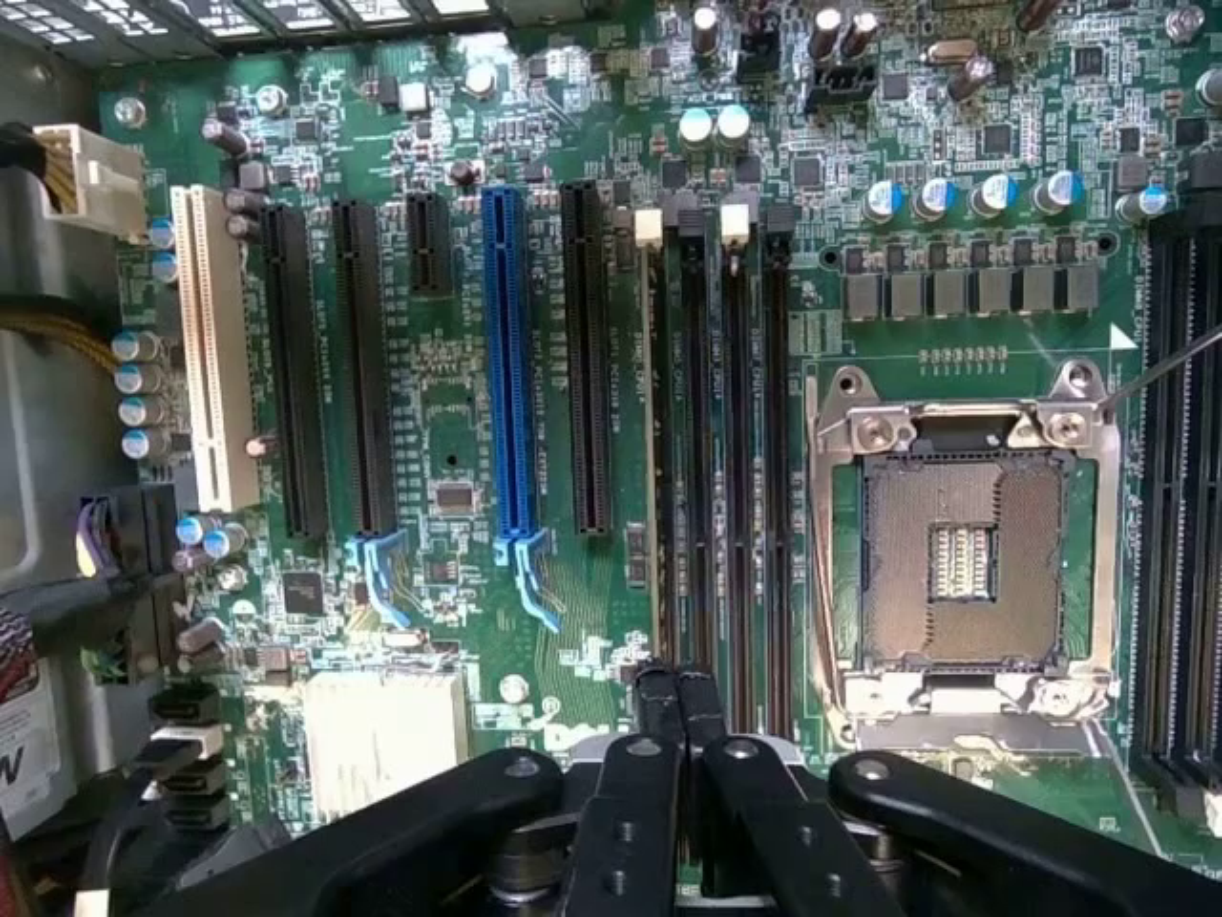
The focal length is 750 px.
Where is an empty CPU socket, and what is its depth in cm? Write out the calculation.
Location: (965, 545)
Edge pixels: (964, 669), (968, 453)
Apparent span = √((968 − 964)² + (669 − 453)²) = 216 px
Physical span ≈ 5.7 cm
Depth = focal length × physical span / apparent span = 750 × 5.7 / 216 = 19.8 cm
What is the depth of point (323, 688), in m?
0.209
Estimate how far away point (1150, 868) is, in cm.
7.9
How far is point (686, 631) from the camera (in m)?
0.203
